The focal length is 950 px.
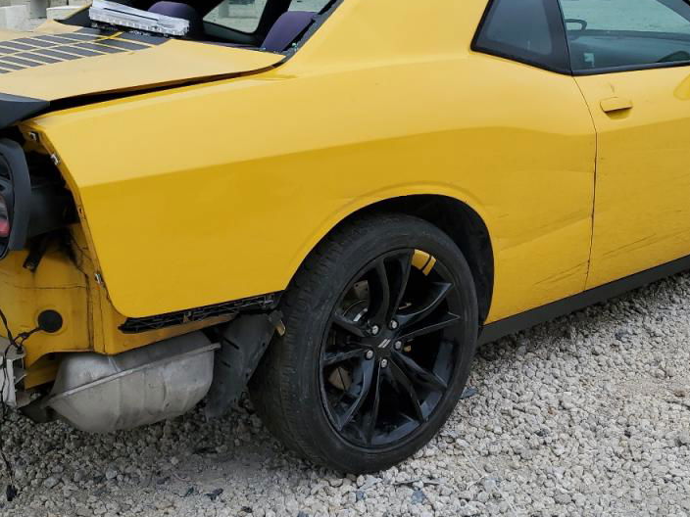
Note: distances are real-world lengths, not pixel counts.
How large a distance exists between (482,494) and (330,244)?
904 millimetres

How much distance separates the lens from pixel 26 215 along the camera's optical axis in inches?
87.5

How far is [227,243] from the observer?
2402mm

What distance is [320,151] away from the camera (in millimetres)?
2529

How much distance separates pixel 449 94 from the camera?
9.39 ft

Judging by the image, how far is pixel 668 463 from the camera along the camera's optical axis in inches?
120

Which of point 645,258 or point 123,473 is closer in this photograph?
point 123,473

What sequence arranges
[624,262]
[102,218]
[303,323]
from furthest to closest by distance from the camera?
[624,262]
[303,323]
[102,218]

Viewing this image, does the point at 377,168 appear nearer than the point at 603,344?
Yes

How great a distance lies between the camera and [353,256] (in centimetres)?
267

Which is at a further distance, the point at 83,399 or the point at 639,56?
the point at 639,56

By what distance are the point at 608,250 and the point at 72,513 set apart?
80.1 inches

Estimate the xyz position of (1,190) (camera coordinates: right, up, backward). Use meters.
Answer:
(-0.84, 0.17, -2.34)

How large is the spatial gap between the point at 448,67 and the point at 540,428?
128 centimetres

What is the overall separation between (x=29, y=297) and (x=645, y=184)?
2225mm

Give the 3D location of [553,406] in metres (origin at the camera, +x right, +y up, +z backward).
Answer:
(0.74, -0.53, -3.41)

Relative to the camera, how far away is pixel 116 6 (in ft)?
10.4

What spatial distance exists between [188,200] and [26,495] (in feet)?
3.86

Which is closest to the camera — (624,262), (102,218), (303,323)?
(102,218)

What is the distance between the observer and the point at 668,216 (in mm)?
3698

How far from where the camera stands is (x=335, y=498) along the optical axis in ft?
9.42

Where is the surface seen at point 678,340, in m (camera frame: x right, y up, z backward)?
(1.39, -0.34, -3.95)

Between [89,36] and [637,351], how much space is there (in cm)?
242
